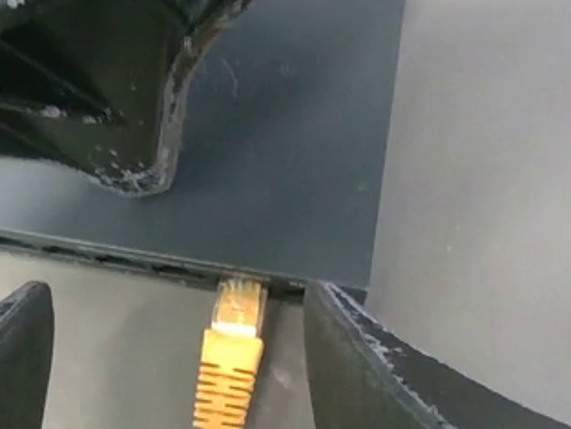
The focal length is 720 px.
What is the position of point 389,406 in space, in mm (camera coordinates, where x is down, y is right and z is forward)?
(23, 12, 90)

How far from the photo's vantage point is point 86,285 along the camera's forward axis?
18.7cm

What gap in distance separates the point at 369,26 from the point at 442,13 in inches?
1.68

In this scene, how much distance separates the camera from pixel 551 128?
0.202 meters

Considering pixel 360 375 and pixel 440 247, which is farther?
pixel 440 247

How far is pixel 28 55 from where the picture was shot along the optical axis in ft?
0.362

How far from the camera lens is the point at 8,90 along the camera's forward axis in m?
0.111

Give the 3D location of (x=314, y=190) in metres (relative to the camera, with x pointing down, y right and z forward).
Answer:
(-0.006, 0.006, 0.169)

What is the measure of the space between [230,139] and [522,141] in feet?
0.267

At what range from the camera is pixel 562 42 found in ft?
0.698

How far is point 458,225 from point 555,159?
0.106 ft

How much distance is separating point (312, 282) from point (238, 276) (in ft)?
0.078

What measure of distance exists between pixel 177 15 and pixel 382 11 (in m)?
0.105

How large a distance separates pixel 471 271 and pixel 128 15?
118 millimetres

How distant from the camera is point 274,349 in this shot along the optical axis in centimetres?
18.0

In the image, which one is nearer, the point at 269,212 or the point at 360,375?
the point at 360,375

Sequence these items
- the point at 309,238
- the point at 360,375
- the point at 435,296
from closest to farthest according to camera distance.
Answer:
the point at 360,375 < the point at 309,238 < the point at 435,296

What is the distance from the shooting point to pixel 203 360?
0.163 m

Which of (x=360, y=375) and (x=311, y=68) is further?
(x=311, y=68)

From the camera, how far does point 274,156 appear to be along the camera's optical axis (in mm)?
172

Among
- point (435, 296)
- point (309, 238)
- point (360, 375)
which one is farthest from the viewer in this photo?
point (435, 296)

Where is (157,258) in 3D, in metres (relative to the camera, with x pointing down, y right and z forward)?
(0.010, -0.030, 0.165)

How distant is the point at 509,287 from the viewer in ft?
0.608
